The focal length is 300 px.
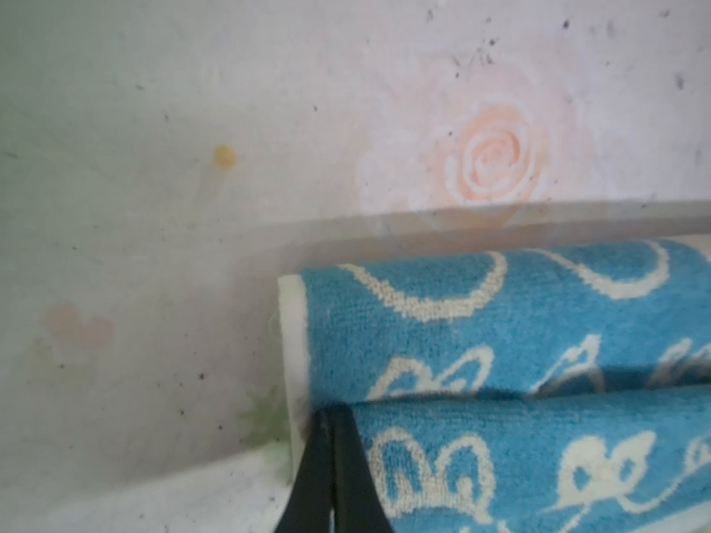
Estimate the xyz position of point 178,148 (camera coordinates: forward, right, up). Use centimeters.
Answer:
(7.7, -4.8, 3.0)

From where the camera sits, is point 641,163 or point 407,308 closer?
point 407,308

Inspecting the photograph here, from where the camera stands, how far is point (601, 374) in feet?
0.366

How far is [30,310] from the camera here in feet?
0.239

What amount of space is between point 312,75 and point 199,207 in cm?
4.8

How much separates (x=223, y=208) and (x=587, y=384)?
132 mm

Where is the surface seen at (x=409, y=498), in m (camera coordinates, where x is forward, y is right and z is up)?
(0.091, 0.015, -0.063)

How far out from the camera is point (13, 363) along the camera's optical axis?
74 millimetres

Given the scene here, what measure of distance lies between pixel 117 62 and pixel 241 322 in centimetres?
7.1

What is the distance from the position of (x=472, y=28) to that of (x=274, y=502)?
16.0cm

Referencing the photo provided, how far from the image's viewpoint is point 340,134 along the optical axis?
8.8cm

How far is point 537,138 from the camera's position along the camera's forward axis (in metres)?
0.109

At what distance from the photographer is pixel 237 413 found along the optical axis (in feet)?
0.308

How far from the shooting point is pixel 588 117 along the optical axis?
0.372 ft

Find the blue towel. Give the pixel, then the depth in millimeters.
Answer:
(518,318), 95 millimeters

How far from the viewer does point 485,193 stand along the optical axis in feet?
0.349

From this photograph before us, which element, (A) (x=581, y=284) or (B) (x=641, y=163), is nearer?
(A) (x=581, y=284)
